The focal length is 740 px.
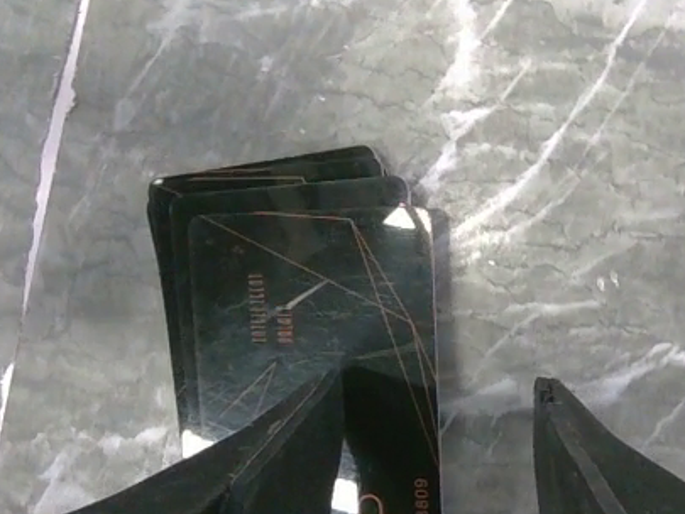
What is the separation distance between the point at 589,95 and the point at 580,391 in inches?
2.37

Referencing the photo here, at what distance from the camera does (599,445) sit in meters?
0.099

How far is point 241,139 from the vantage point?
17.1 cm

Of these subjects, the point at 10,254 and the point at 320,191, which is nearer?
the point at 320,191

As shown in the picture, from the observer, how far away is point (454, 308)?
154mm

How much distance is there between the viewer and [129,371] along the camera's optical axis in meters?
0.183

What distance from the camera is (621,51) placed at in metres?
0.141

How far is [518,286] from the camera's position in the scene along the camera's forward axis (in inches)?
5.87

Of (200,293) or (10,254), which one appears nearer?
(200,293)

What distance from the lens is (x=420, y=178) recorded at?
156mm

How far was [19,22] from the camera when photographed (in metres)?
0.191

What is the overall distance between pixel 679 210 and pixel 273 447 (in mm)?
90

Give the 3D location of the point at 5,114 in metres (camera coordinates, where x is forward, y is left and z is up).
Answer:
(0.193, 0.079, 0.034)

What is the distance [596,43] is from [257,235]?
3.15 inches

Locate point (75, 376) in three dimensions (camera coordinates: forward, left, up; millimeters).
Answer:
(188, 63, -29)

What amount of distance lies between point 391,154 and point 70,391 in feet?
0.323

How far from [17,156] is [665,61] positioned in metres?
0.150

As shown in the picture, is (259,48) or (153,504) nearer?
(153,504)

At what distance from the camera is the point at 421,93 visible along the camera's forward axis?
0.511 feet

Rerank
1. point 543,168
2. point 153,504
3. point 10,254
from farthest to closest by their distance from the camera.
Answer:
point 10,254 > point 543,168 > point 153,504

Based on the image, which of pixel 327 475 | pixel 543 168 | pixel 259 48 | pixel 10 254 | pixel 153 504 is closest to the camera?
pixel 153 504

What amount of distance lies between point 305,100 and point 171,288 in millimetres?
51

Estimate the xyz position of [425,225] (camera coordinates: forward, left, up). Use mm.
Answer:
(150, -17, 6)
